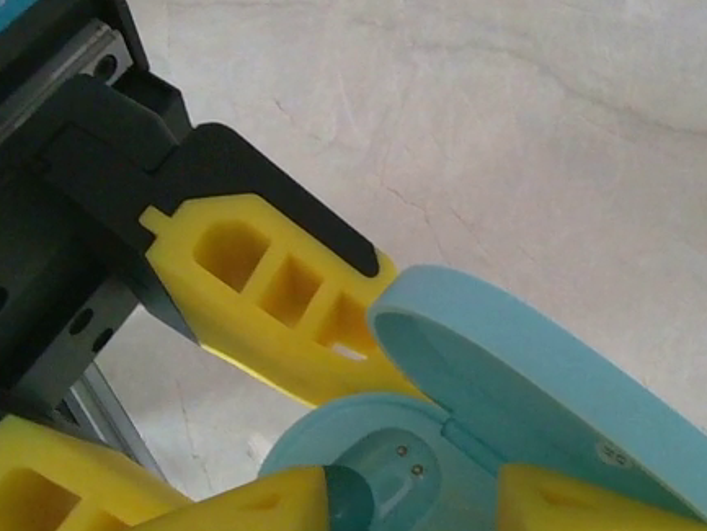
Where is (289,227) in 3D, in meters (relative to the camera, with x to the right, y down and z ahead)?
(-0.011, -0.007, 0.115)

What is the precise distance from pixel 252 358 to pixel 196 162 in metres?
0.038

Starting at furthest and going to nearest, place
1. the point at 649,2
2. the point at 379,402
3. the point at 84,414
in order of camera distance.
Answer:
1. the point at 84,414
2. the point at 649,2
3. the point at 379,402

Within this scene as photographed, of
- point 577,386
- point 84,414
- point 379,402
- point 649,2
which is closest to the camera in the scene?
point 577,386

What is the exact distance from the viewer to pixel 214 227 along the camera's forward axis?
4.48 inches

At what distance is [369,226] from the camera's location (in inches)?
16.20

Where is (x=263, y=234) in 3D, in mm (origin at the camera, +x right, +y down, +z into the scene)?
(-16, -5, 114)

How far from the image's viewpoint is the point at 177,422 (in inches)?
16.56

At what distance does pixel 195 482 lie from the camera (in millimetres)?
407

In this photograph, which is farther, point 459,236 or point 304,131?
point 304,131

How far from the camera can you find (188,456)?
0.413 meters

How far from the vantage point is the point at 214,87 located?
0.475m

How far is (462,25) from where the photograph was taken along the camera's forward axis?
0.423 metres

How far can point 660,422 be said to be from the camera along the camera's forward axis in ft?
0.234

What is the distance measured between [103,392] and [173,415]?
0.057m

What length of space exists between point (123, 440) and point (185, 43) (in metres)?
0.291

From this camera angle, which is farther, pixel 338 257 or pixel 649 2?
pixel 649 2

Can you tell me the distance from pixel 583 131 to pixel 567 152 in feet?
0.055

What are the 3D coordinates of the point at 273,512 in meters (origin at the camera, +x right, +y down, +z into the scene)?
(-0.009, 0.029, 0.076)

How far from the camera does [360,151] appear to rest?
0.425 m

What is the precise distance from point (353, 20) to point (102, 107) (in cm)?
36.8

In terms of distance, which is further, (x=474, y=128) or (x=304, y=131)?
(x=304, y=131)

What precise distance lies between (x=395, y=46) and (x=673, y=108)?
7.24 inches
